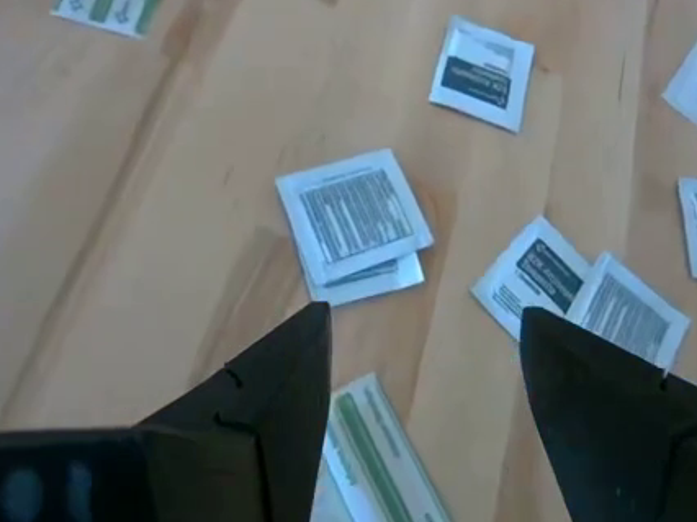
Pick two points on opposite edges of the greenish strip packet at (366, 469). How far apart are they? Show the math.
True span ≈ 3.3 cm
Opposite edges: (336, 485), (412, 447)
Apparent span = √((412 − 336)² + (485 − 447)²) = 85 px
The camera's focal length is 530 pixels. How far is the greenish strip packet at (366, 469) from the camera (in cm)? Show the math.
Distance from the camera = focal length × true span ÷ apparent span = 530 × 3.3 ÷ 85 = 20.6 cm
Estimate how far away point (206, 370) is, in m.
0.202
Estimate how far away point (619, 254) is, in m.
0.263
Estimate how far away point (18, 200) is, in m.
0.206
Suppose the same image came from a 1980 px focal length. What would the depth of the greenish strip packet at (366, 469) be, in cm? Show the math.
Distance from the camera = focal length × true span ÷ apparent span = 1980 × 3.3 ÷ 85 = 76.9 cm
